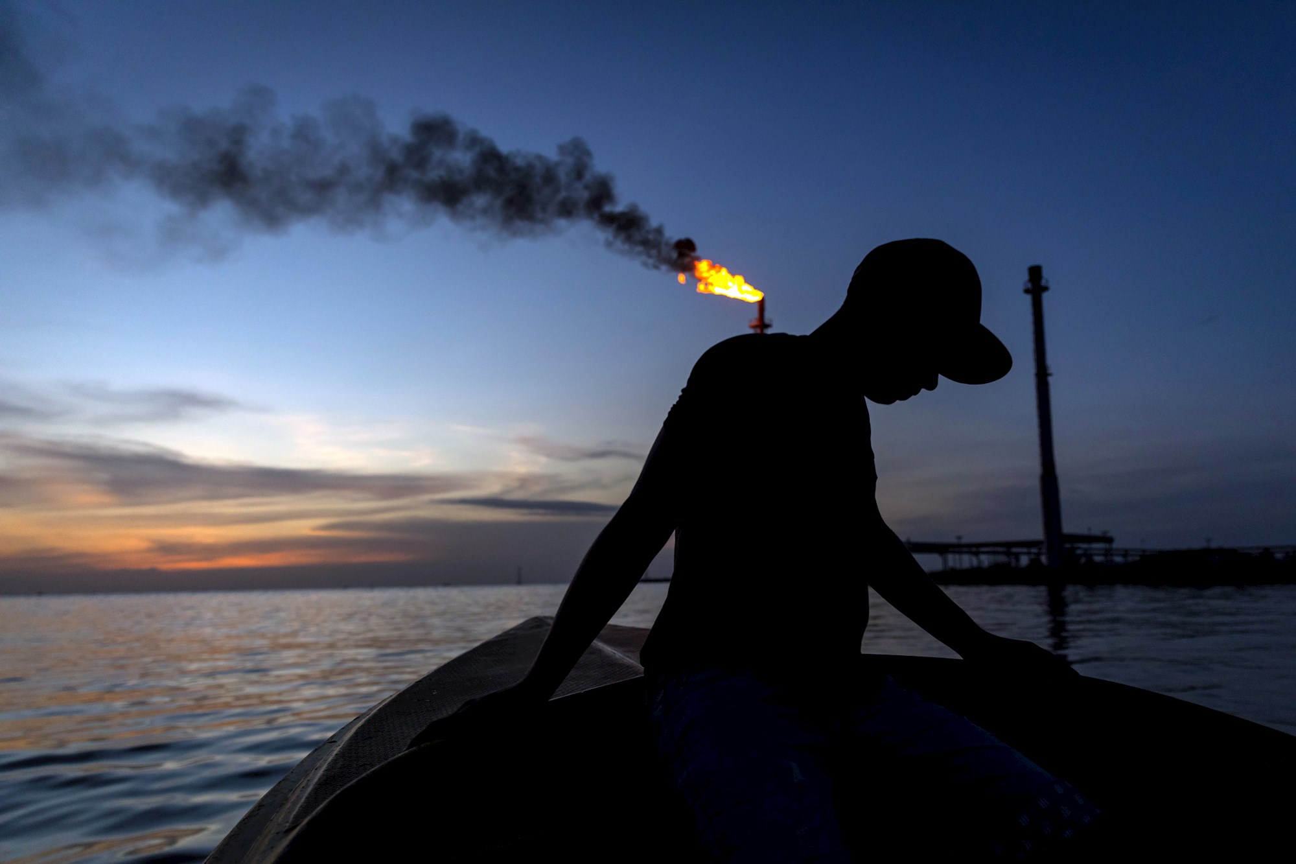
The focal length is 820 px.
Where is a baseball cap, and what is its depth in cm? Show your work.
Position in the image: (932, 304)
Opposite edges: (873, 249), (1007, 373)
Apparent span = √((1007 − 873)² + (373 − 249)²) = 183 px
True span ≈ 27.2 cm
Distance from the camera = focal length × true span / apparent span = 820 × 27.2 / 183 = 121.9 cm
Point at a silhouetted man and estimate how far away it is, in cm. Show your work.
Position in the image: (807, 593)
Opposite edges: (823, 857), (859, 266)
Apparent span = √((859 − 823)² + (857 − 266)²) = 592 px
True span ≈ 80.4 cm
Distance from the camera = focal length × true span / apparent span = 820 × 80.4 / 592 = 111.4 cm
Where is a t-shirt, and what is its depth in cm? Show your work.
Position in the image: (767, 510)
Opposite edges: (754, 665), (780, 334)
Apparent span = √((780 − 754)² + (665 − 334)²) = 332 px
True span ≈ 45.3 cm
Distance from the camera = focal length × true span / apparent span = 820 × 45.3 / 332 = 111.9 cm
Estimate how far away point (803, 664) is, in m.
1.097
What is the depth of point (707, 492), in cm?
111.2
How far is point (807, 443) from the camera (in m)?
1.163
